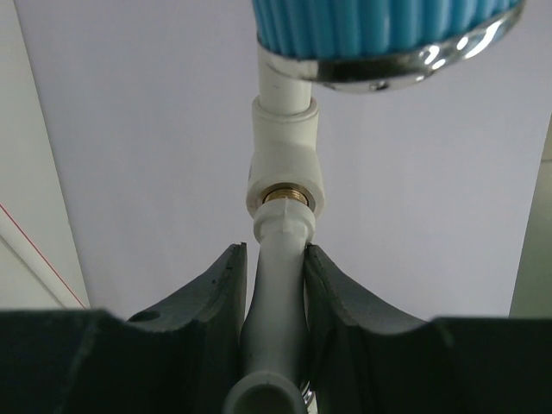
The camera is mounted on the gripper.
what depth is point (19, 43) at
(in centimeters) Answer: approx. 49.6 cm
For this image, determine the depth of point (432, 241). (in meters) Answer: approx. 0.695 m
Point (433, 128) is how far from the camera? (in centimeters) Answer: approx. 61.7 cm
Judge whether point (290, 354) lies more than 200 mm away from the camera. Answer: no
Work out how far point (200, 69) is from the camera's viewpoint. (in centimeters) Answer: approx. 56.3 cm
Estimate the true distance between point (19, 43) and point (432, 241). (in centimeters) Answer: approx. 79.7 cm
